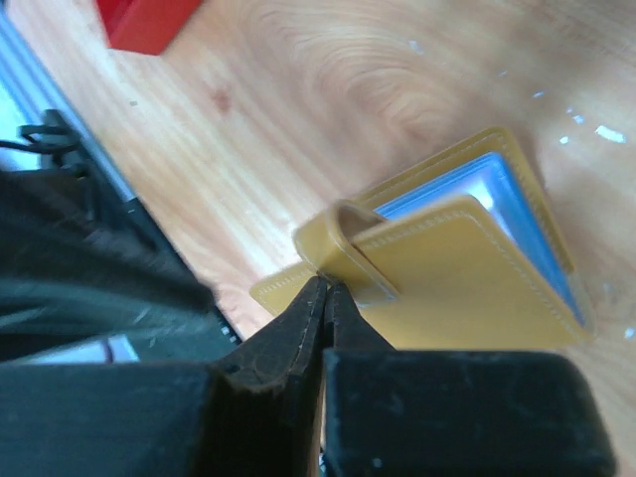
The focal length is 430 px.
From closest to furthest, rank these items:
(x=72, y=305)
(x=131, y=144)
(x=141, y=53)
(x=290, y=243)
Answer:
(x=72, y=305) < (x=290, y=243) < (x=141, y=53) < (x=131, y=144)

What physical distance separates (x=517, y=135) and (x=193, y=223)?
0.700 feet

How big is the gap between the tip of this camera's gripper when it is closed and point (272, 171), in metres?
0.103

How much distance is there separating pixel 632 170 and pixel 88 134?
0.388 meters

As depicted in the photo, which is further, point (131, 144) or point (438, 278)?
point (131, 144)

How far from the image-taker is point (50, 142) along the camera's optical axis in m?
0.398

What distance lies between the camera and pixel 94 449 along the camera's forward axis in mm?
31

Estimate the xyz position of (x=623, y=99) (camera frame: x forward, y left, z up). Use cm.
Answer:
(12.5, -9.5, 4.3)

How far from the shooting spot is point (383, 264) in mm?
130

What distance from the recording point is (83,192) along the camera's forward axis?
1.168 ft

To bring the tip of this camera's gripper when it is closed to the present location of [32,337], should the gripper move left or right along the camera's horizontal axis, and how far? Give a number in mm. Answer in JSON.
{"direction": "left", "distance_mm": 85}

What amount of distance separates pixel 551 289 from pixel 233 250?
191 millimetres

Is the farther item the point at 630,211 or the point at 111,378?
the point at 630,211

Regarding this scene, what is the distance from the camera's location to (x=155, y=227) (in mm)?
326

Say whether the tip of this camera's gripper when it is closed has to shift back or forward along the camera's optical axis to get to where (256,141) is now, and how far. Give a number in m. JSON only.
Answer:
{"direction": "forward", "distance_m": 0.089}

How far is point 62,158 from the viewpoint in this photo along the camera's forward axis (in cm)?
39.3

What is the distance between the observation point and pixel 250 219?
25.3cm

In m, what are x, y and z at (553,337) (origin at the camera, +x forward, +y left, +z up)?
(0.130, -0.074, -0.031)

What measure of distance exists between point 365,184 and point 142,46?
17.6 centimetres

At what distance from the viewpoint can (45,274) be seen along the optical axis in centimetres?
9.9

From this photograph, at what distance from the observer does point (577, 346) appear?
0.478 ft

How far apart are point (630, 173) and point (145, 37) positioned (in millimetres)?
262

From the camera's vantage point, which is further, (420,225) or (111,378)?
(420,225)

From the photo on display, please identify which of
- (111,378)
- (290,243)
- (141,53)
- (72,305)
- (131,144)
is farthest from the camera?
(131,144)

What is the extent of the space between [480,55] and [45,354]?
17.3 cm

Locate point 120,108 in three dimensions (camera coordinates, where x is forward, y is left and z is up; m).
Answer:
(0.333, 0.150, 0.099)

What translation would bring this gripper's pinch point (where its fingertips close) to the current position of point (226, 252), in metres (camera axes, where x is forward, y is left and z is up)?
(0.125, 0.061, 0.008)
